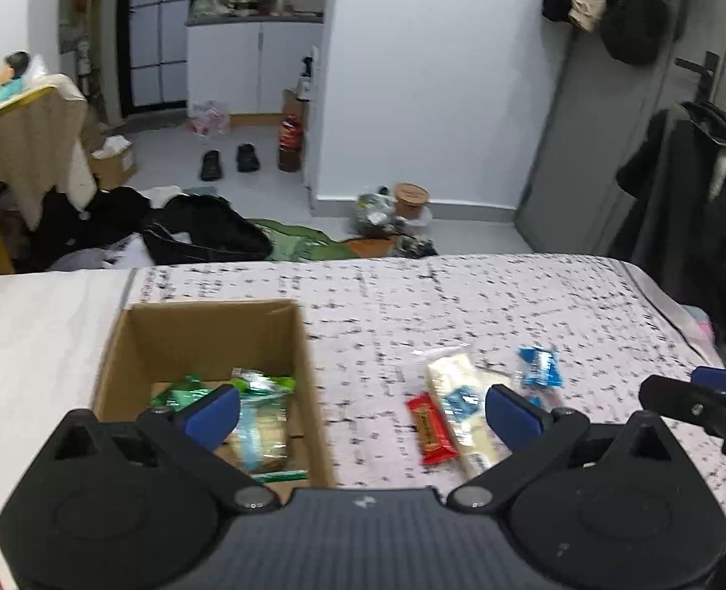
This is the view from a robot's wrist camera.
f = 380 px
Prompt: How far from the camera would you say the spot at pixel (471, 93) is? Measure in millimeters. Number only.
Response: 1233

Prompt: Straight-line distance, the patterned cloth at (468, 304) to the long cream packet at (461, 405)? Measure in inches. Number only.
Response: 7.3

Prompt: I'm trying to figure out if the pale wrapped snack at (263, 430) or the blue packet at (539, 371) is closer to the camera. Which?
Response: pale wrapped snack

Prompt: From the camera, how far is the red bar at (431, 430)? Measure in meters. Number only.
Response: 0.316

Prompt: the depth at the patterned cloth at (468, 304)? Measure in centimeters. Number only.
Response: 46.8

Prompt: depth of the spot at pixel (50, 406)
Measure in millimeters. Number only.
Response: 279

